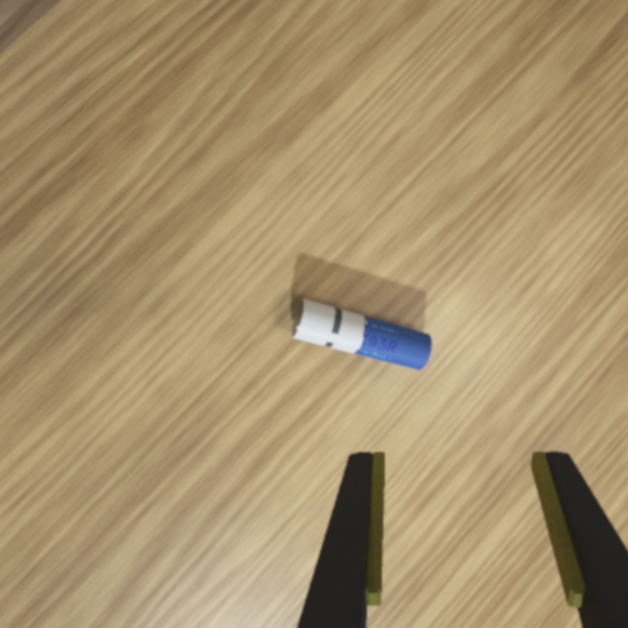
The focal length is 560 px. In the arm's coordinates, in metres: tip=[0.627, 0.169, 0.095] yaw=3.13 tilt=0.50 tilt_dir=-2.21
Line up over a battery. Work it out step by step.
Battery: pixel (362, 335)
Spot straight below the gripper: (344, 348)
Offset right in the picture ≈ 0.006 m
Offset up in the picture ≈ 0.004 m
Picture right, in the arm's axes = (cos(yaw), sin(yaw)) = (cos(3.13), sin(3.13)) = (-1.000, 0.012)
Picture up, in the arm's axes = (-sin(yaw), cos(yaw)) = (-0.012, -1.000)
Move = offset right * picture right + offset up * picture up = 0.006 * (-1.000, 0.012) + 0.004 * (-0.012, -1.000) = (-0.006, -0.004) m
New position = tip + move = (0.627, 0.169) + (-0.006, -0.004) = (0.621, 0.165) m
Distance to move = sqrt((-0.006)^2 + (-0.004)^2) = 0.007 m
Lined up to begin with (within 0.02 m)? 0.007 < 0.02, so yes
